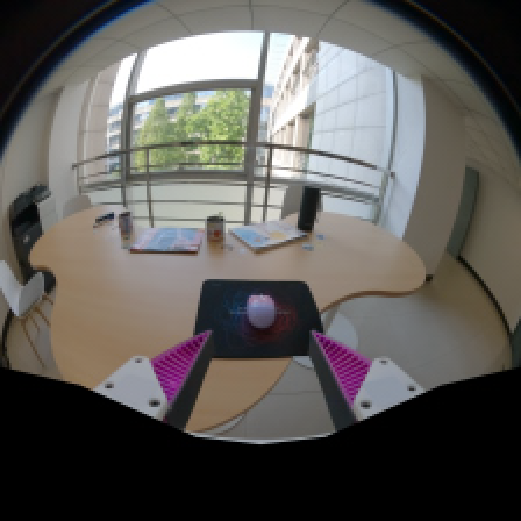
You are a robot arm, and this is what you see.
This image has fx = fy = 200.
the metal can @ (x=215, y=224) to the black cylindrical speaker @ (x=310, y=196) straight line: 437 mm
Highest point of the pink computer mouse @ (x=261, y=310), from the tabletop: 49 mm
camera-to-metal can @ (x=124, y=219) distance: 725 mm
